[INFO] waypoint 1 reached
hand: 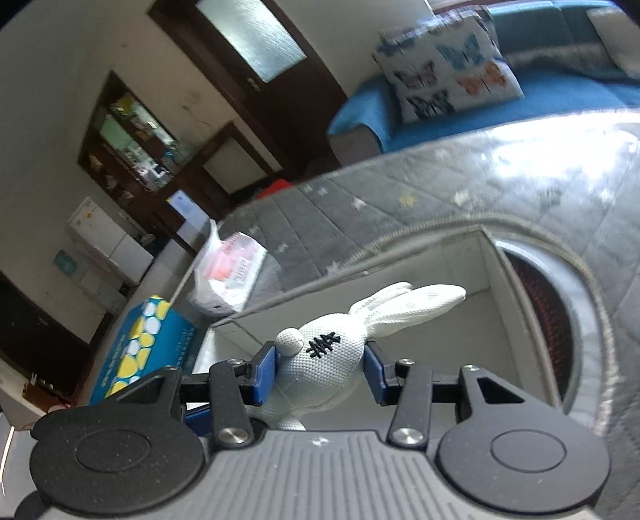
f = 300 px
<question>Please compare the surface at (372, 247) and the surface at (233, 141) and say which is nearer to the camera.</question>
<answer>The surface at (372, 247) is closer.</answer>
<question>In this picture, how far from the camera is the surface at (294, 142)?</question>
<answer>Depth: 233.2 cm.</answer>
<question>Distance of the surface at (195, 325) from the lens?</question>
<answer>Looks like 48.7 cm.</answer>
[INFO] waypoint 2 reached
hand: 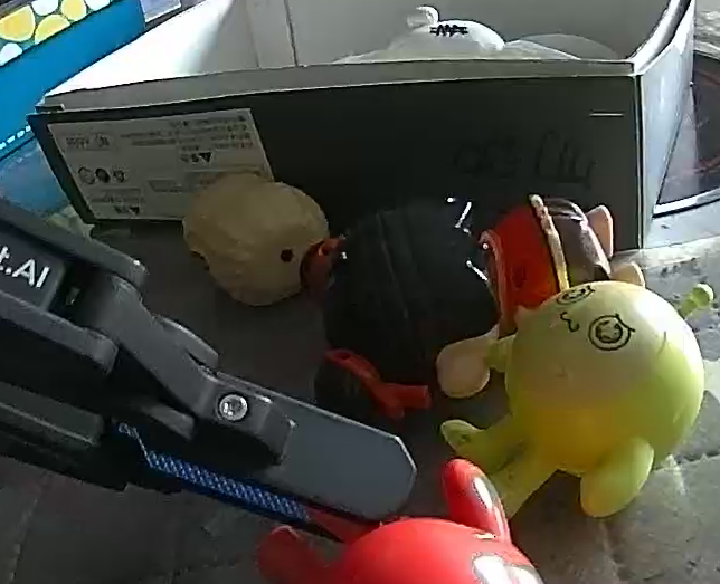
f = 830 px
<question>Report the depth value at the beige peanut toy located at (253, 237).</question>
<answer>The depth is 28.9 cm.</answer>
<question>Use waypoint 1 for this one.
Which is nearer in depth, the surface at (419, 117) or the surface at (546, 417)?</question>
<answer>I'd say the surface at (546, 417).</answer>
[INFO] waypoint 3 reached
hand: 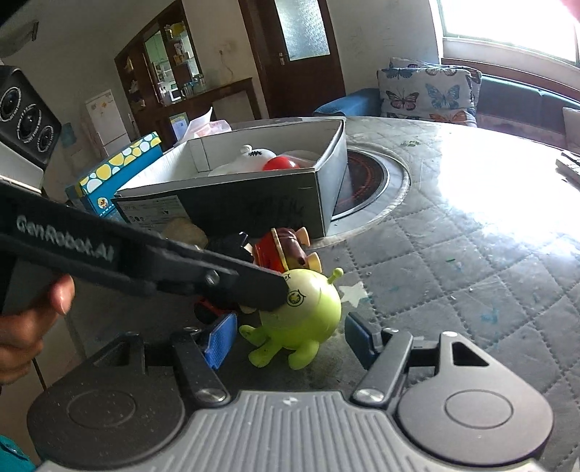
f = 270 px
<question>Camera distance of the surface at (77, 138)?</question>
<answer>Its depth is about 301.7 cm.</answer>
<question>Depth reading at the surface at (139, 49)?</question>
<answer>Looks like 281.1 cm.</answer>
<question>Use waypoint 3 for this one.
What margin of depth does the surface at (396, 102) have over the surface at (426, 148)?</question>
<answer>Looks like 97.4 cm.</answer>
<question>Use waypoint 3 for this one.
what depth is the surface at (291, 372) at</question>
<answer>I'd estimate 16.0 cm.</answer>
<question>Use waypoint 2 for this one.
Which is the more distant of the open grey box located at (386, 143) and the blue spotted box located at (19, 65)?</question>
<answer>The blue spotted box is the farther one.</answer>
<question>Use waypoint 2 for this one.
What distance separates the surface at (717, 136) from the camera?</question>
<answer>Somewhere near 36.5 cm.</answer>
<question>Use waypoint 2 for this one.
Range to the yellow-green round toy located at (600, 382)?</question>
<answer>The camera is 17.9 cm from the yellow-green round toy located at (600, 382).</answer>
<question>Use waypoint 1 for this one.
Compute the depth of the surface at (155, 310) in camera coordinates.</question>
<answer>Somewhere near 40.7 cm.</answer>
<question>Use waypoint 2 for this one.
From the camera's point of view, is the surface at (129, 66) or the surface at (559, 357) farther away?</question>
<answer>The surface at (129, 66) is the farther one.</answer>
